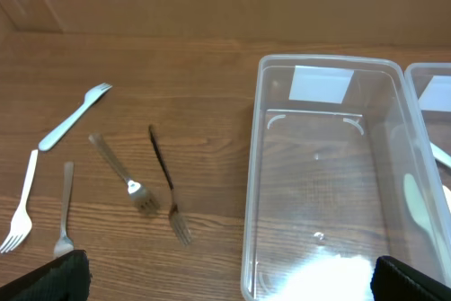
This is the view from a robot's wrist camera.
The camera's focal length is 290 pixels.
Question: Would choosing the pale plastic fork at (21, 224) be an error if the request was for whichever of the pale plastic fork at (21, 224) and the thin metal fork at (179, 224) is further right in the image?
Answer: yes

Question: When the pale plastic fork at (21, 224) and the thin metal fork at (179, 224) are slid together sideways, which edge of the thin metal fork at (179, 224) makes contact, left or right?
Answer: left

